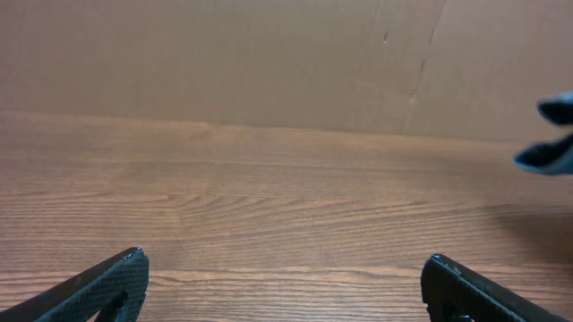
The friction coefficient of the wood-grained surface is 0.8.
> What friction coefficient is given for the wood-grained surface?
0.8
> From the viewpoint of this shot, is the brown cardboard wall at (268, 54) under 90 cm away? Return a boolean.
True
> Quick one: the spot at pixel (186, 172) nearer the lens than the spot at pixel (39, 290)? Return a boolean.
False
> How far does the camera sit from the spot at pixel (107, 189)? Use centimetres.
38.0 cm
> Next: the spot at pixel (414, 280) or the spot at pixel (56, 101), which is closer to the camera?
The spot at pixel (414, 280)
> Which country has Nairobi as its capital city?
Nairobi is the capital city of Kenya.
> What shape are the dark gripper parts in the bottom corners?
They are long and narrow, with rounded tips.
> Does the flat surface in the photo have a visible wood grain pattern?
Yes, streaks of wood grain run across the surface.
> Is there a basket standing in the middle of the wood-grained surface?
No, there isn't.
